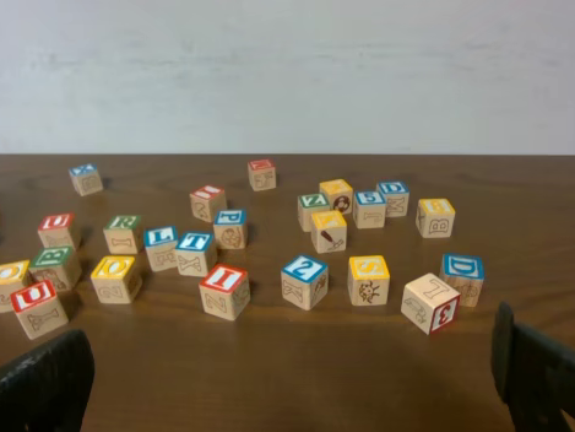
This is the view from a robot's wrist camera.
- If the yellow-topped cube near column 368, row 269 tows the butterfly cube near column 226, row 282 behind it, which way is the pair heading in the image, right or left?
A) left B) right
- B)
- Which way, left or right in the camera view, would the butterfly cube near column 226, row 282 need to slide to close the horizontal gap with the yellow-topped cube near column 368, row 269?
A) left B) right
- B)
